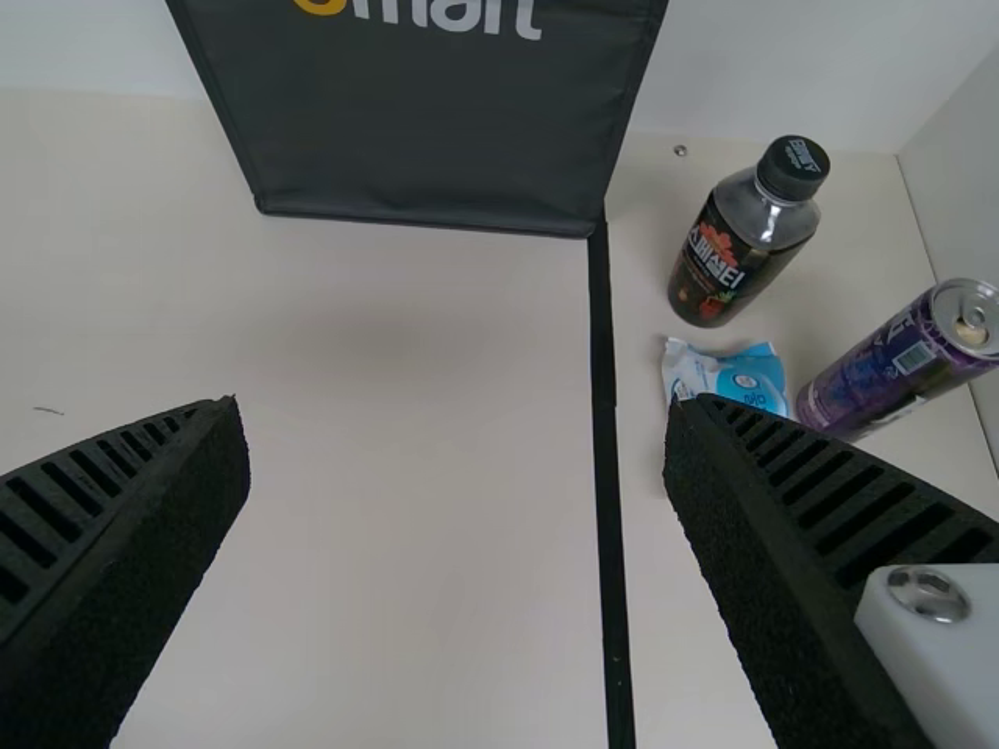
the bottle at <740, 252> size along longest axis = 16.0 centimetres
the bottle at <740, 252> width estimate = 7.5 centimetres
est. distance the packet at <731, 375> to the bottle at <740, 252> = 8.5 centimetres
